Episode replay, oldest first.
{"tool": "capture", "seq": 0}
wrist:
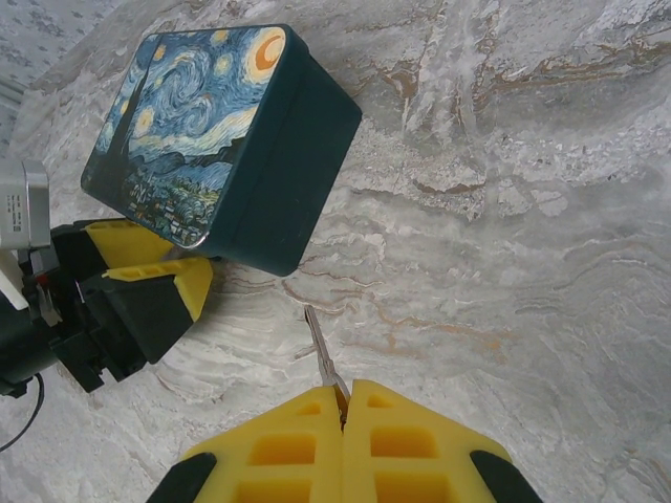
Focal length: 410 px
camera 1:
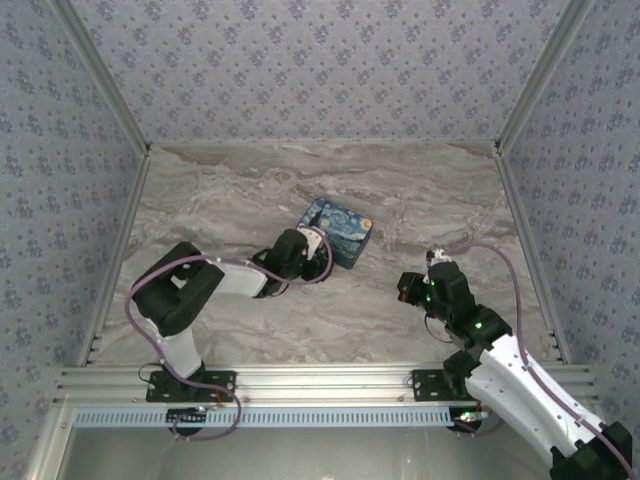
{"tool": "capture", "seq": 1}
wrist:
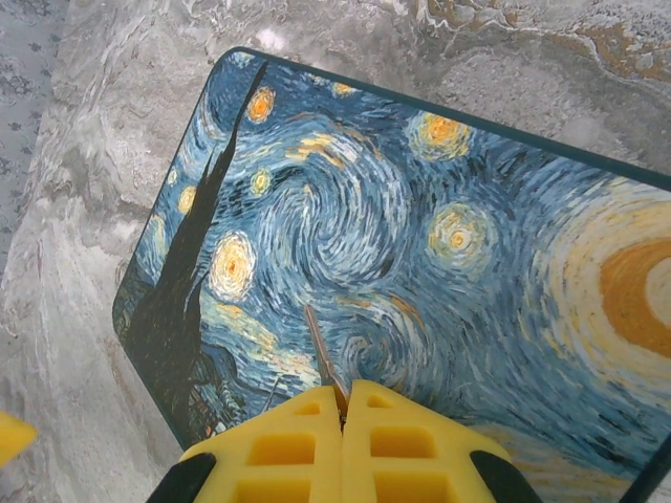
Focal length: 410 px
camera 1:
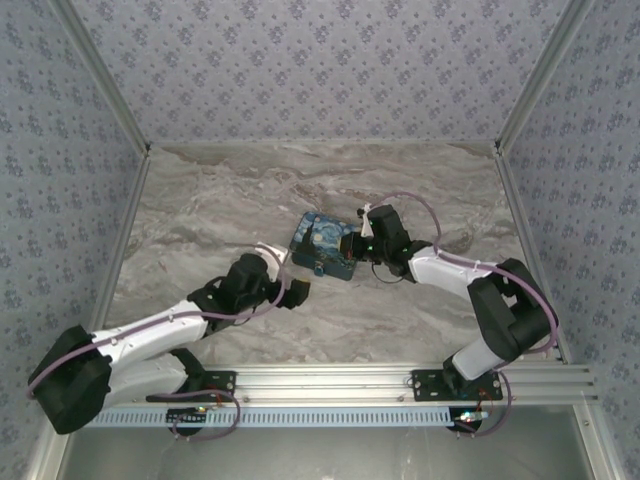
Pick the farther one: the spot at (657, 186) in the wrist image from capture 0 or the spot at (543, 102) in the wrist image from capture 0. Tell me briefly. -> The spot at (543, 102) in the wrist image from capture 0 lies farther out.
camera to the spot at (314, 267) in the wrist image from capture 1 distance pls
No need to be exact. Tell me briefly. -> The depth is 0.11 m.
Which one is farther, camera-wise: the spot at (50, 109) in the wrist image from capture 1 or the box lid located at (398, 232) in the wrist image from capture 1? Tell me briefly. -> the spot at (50, 109) in the wrist image from capture 1
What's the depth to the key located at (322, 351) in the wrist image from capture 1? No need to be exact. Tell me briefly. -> Depth: 0.11 m.
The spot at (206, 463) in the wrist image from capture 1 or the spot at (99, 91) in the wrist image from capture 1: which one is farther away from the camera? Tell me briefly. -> The spot at (99, 91) in the wrist image from capture 1, by depth.
